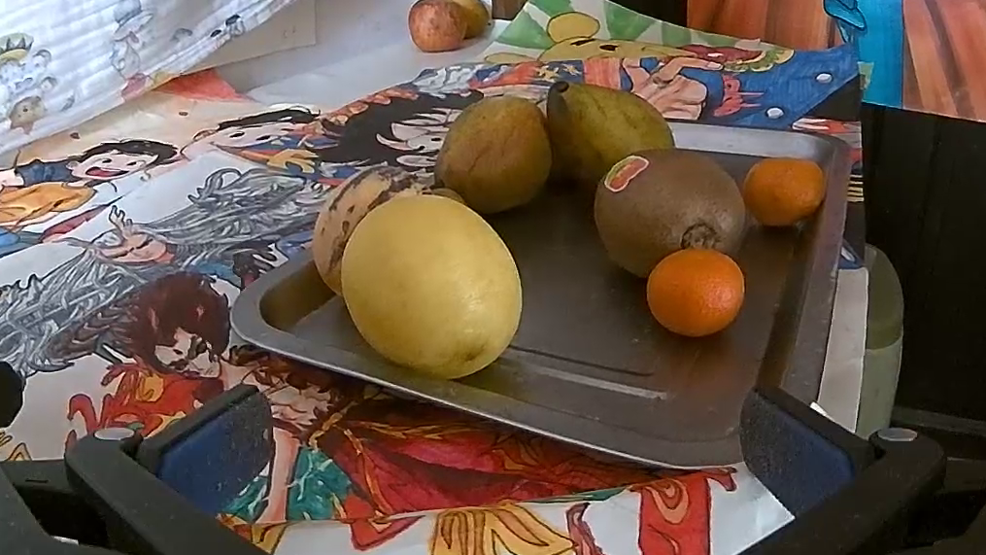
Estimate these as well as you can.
**Question:** To move the brown kiwi off the picture by the shortest route, should it be slid left or right?
**Answer:** right

**Question:** Want the brown kiwi closer to the image centre? Push it from which side, left or right?
**Answer:** right

